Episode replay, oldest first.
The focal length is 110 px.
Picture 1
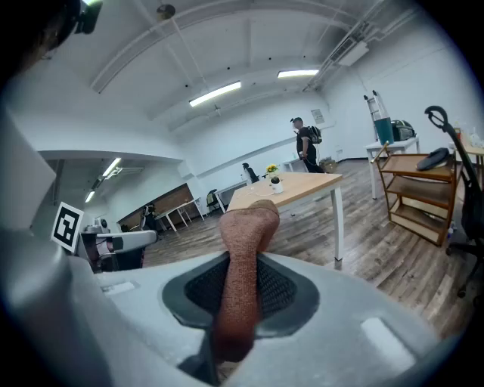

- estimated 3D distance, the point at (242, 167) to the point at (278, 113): 7.4 ft.
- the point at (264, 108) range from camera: 10.9 ft.
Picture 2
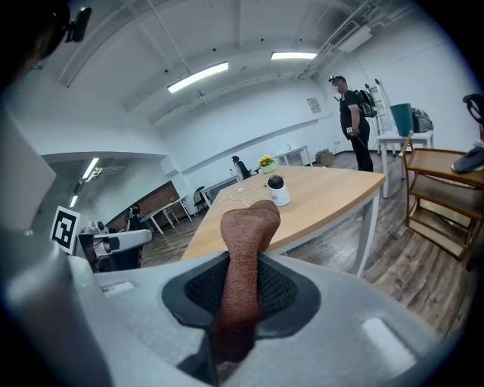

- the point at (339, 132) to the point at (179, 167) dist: 18.3 ft.
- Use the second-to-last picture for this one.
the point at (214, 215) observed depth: 12.2 ft.
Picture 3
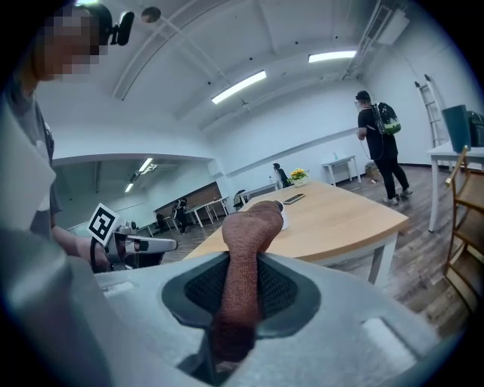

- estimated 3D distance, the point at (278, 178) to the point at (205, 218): 11.0 ft.
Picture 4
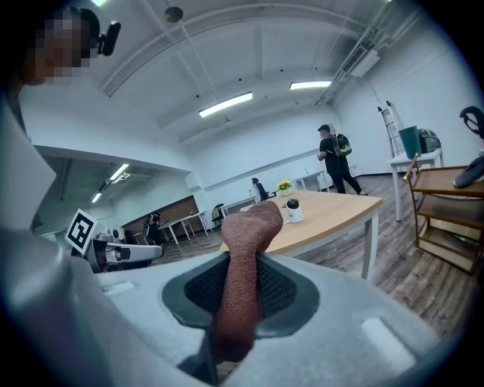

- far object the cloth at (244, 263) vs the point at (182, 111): The point at (182, 111).
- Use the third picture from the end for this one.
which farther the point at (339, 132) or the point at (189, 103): The point at (339, 132).
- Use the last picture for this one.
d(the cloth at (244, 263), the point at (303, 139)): 14.0 ft.
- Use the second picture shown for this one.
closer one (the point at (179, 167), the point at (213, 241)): The point at (213, 241).
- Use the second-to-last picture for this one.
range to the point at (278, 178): 10.1 ft.
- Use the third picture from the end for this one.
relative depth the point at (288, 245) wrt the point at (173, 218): -11.1 ft.
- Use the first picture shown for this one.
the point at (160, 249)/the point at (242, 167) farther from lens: The point at (242, 167).
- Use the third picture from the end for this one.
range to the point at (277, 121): 10.2 ft.
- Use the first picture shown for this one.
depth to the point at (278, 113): 11.0 ft.
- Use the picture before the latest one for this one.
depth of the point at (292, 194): 2.9 ft.
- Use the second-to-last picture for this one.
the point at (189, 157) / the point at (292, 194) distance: 9.4 ft.
